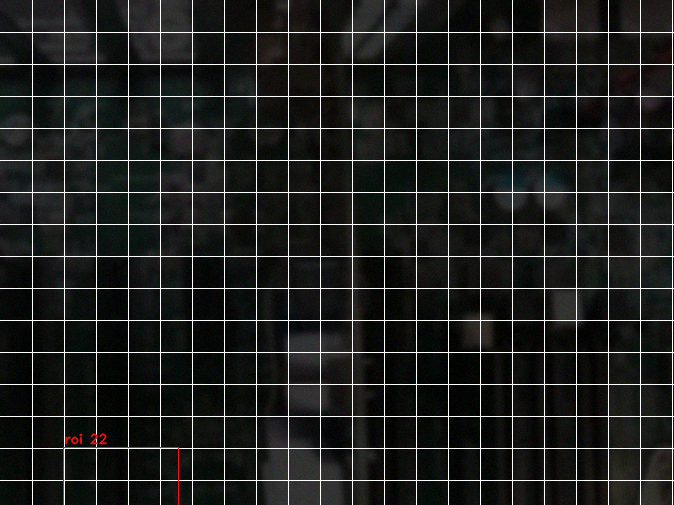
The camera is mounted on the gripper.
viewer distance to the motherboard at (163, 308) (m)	0.222
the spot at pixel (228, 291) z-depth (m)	0.222
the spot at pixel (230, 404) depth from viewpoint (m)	0.225
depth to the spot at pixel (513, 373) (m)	0.227
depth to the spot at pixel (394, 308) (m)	0.225
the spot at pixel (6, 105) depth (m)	0.217
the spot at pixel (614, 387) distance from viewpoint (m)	0.236
